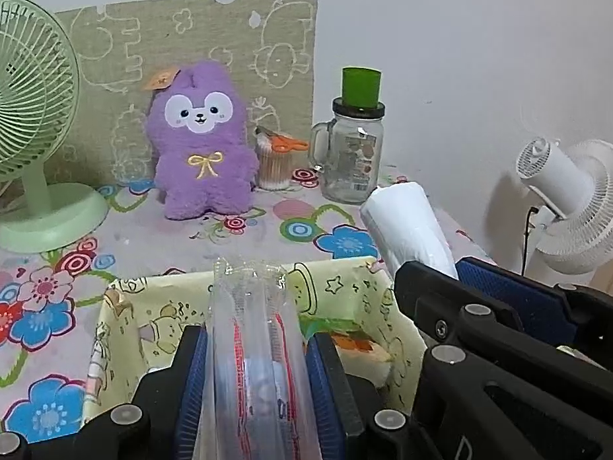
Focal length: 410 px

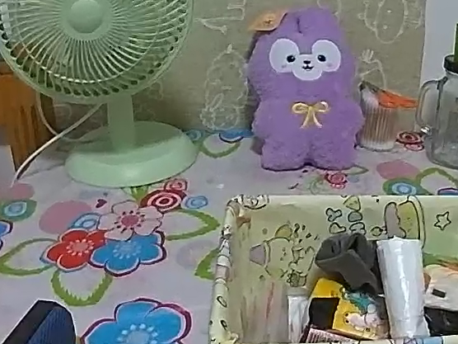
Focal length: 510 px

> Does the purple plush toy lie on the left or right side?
right
